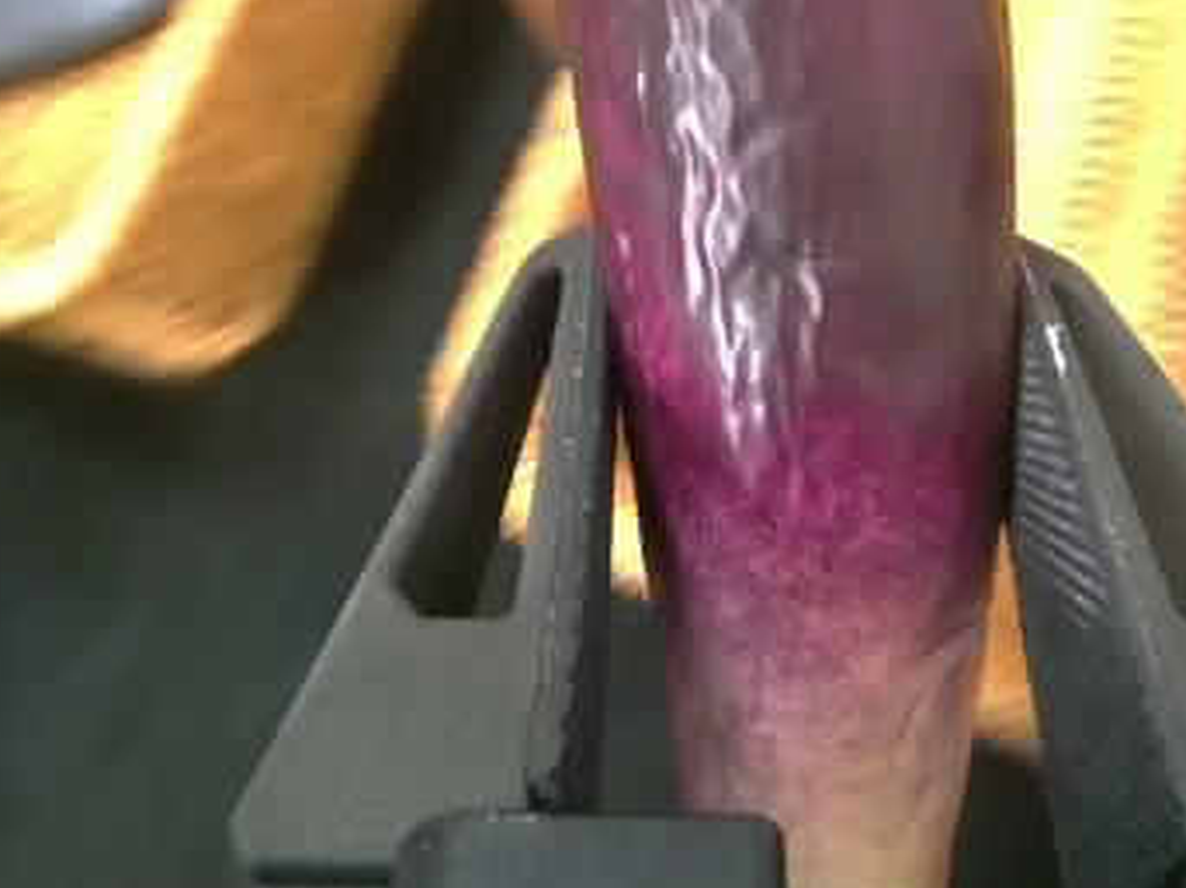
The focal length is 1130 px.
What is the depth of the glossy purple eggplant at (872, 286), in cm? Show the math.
Physical size: about 3.7 cm
Endpoints: (616, 312), (1012, 272)
Size in pixels = sqrt((1012 - 616)^2 + (312 - 272)^2) = 398 px
Distance = focal length * physical size / size in pixels = 1130 * 3.7 / 398 = 10.5 cm
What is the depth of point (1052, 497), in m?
0.101
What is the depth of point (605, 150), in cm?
10.4
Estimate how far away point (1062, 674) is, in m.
0.096
